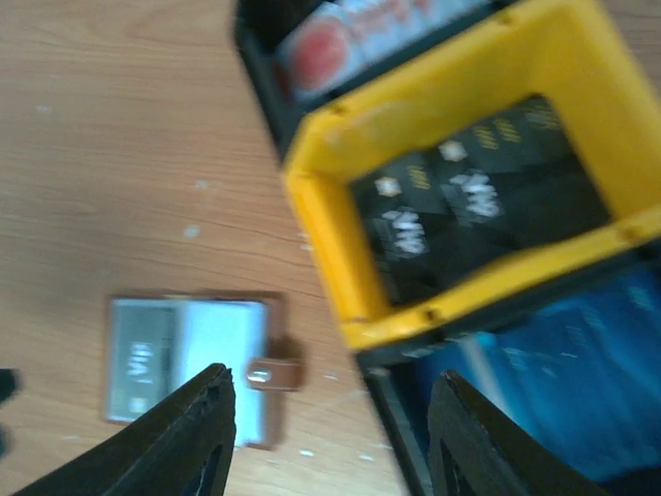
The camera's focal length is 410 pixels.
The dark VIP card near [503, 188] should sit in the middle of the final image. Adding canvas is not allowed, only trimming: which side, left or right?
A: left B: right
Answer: A
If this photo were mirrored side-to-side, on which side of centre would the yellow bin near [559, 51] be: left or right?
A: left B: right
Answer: A
